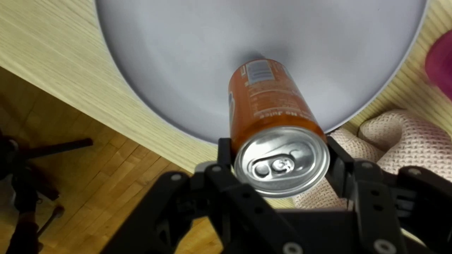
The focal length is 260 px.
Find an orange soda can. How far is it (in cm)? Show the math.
Position in the image: (280, 148)
Edge pixels: (230, 132), (317, 123)
Span in pixels = √((317 − 230)² + (132 − 123)²) = 87 px
Actual span ≈ 5.0 cm
Distance from the camera = focal length × actual span ÷ span in pixels = 260 × 5.0 ÷ 87 = 14.9 cm
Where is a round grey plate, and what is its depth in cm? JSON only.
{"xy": [181, 41], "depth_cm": 23.4}
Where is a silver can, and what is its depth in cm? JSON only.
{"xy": [281, 163], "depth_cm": 14.7}
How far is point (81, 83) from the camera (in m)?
0.269
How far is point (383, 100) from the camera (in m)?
0.261
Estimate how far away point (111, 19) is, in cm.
22.2
